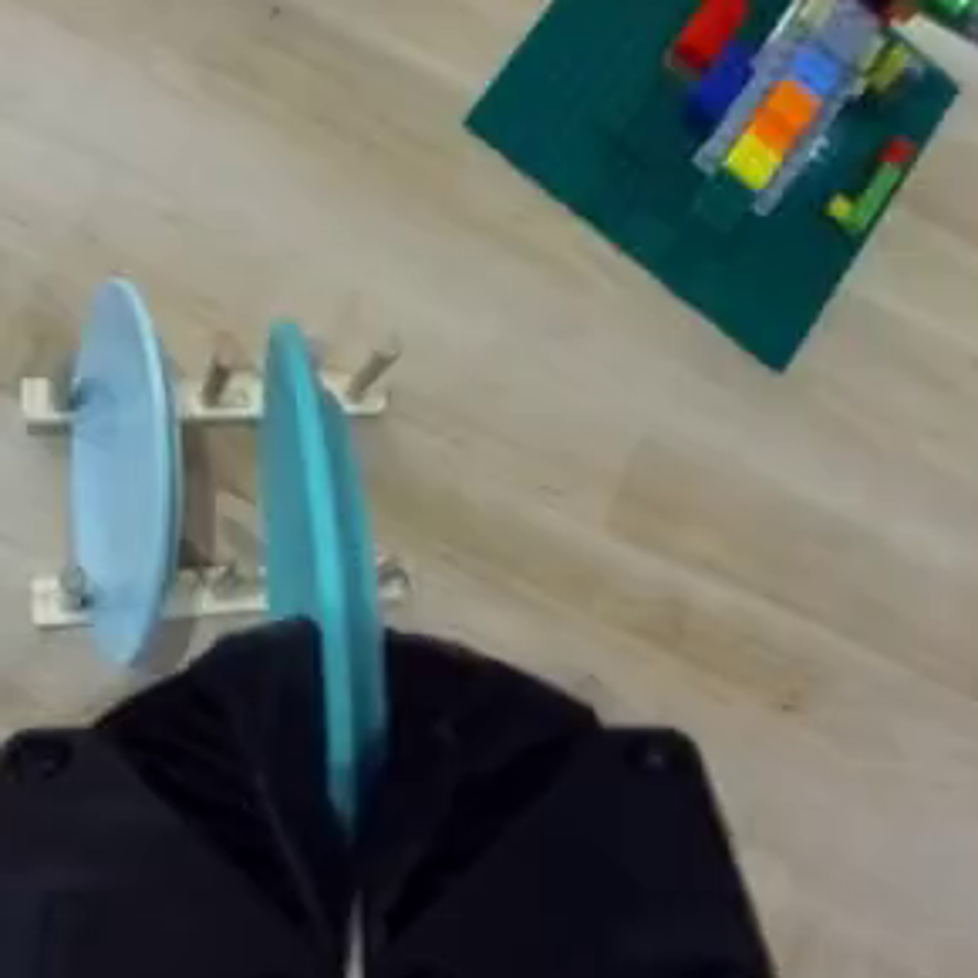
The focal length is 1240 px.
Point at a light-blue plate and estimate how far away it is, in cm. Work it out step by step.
Location: (126, 433)
Opposite edges: (126, 281), (126, 662)
Span in the image = 662 - 281 = 381 px
Real span ~ 10.7 cm
Depth = focal length * real span / span in the image = 1240 * 10.7 / 381 = 34.8 cm
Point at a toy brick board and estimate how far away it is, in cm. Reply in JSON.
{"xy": [581, 106], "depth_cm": 48.3}
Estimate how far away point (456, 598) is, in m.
0.452
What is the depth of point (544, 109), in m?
0.480
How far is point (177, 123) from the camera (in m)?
0.450
